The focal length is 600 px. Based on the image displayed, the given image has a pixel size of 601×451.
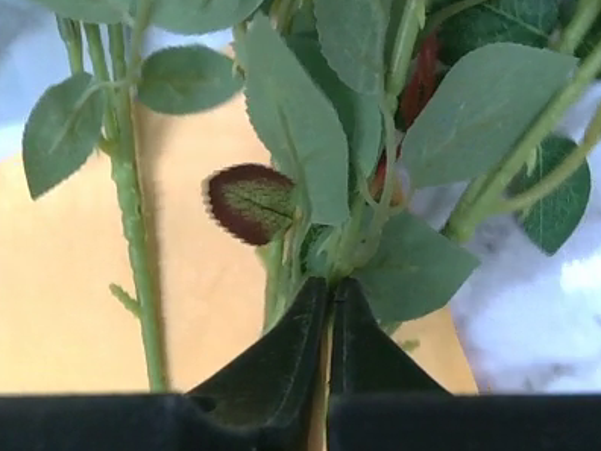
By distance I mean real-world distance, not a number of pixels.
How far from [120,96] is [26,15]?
47 millimetres

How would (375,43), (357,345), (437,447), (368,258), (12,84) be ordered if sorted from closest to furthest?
1. (437,447)
2. (357,345)
3. (375,43)
4. (368,258)
5. (12,84)

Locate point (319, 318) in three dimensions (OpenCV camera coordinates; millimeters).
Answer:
(4, 18, 115)

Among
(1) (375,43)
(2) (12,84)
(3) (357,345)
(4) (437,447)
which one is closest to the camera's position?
(4) (437,447)

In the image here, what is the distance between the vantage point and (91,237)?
0.194 metres

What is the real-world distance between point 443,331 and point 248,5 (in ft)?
0.337

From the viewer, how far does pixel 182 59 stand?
0.509 feet

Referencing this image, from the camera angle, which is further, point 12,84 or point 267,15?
point 12,84

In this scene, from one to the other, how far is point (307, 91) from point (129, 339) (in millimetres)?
116

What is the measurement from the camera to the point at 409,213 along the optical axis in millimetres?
142

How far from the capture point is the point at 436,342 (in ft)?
0.562

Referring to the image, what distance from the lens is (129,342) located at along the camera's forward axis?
0.663 ft

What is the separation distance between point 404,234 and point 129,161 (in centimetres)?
8.1

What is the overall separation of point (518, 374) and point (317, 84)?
104mm

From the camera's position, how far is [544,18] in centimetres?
12.7

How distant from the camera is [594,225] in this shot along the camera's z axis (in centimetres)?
15.1

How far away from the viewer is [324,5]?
118 mm

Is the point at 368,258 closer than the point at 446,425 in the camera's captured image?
No

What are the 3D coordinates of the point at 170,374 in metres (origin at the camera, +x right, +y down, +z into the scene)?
(-0.042, 0.049, 0.201)

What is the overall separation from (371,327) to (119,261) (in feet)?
0.362

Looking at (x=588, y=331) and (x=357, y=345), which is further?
(x=588, y=331)

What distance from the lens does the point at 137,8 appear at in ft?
0.445

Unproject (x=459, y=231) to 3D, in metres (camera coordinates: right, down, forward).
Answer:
(0.040, 0.002, 0.146)
